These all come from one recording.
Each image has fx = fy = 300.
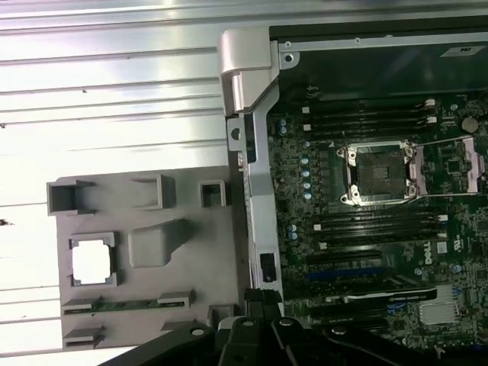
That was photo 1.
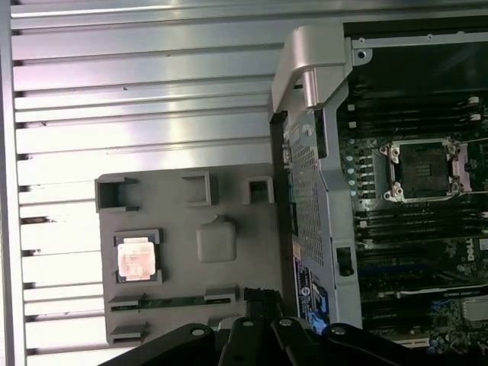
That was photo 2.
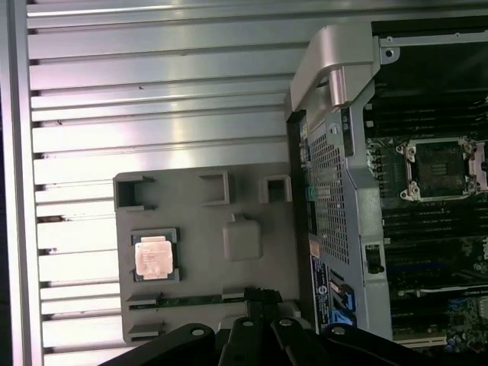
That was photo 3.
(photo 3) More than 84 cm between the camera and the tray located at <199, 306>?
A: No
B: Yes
A

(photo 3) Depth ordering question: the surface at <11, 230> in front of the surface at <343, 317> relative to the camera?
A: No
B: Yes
A

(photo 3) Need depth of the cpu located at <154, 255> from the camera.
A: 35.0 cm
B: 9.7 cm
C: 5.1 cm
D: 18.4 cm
A

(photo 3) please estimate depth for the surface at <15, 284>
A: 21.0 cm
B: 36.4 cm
B

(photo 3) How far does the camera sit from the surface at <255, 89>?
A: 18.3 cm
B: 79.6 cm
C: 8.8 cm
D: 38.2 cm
D

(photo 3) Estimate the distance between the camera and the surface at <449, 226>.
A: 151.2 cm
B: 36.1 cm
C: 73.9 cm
B

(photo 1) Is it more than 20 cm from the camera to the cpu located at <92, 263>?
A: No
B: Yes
B

